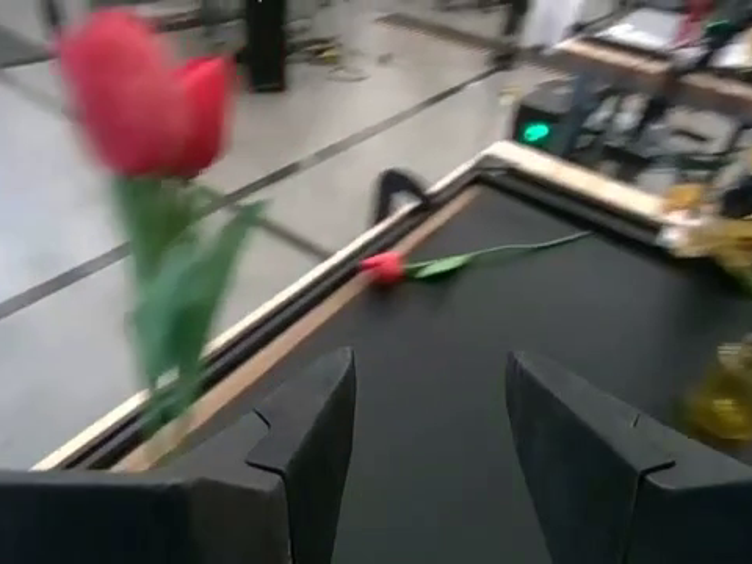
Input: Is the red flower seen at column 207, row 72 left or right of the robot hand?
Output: Left
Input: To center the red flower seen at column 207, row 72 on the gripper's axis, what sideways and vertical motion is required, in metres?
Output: 0.078m left, 0.066m up
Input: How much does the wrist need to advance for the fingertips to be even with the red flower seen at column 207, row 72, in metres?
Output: 0.104m
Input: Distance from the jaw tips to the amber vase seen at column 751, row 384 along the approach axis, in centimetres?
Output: 28.3cm
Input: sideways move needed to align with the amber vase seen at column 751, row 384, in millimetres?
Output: 299mm right
